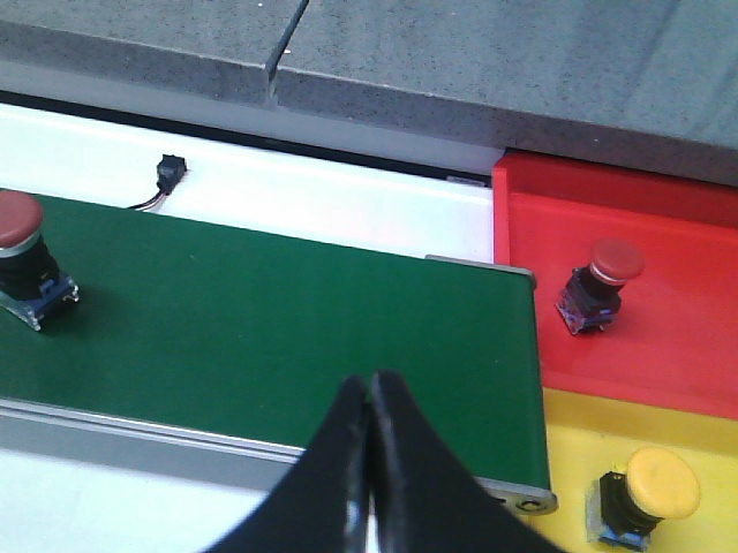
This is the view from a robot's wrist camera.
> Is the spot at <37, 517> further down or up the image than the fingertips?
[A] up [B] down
[B] down
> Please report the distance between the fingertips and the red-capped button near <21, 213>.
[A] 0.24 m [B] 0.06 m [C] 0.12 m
[A] 0.24 m
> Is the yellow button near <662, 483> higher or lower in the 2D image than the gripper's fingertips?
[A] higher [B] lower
[B] lower
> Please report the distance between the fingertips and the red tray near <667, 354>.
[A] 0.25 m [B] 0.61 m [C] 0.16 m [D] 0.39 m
[D] 0.39 m
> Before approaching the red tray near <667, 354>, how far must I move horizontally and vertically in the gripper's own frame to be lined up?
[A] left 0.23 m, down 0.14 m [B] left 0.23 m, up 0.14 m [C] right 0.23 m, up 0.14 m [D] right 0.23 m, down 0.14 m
[D] right 0.23 m, down 0.14 m
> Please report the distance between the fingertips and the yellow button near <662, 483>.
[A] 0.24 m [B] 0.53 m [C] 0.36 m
[A] 0.24 m
